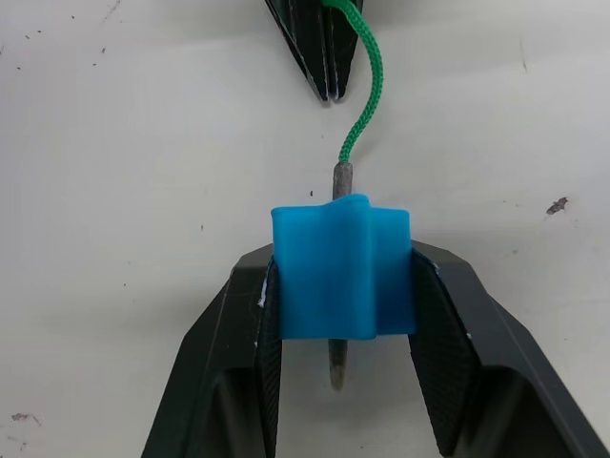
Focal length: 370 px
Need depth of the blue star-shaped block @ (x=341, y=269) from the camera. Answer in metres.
0.079 metres.
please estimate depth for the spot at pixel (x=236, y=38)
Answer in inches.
4.7 inches.
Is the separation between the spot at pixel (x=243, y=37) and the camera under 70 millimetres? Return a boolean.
False
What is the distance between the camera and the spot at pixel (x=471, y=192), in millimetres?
105 millimetres.
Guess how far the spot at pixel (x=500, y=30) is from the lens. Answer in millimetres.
117 millimetres.
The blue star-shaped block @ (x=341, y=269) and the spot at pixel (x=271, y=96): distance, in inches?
2.4 inches.
